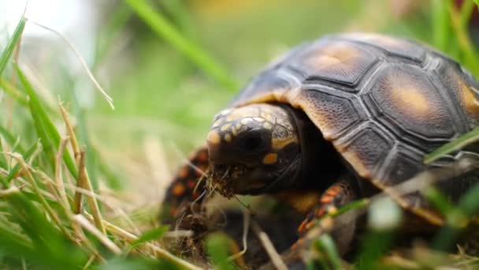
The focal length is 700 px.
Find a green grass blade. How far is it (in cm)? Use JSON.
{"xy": [45, 125], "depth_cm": 22.3}
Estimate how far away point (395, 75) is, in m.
0.24
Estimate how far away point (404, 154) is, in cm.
22.6
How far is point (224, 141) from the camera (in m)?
0.22
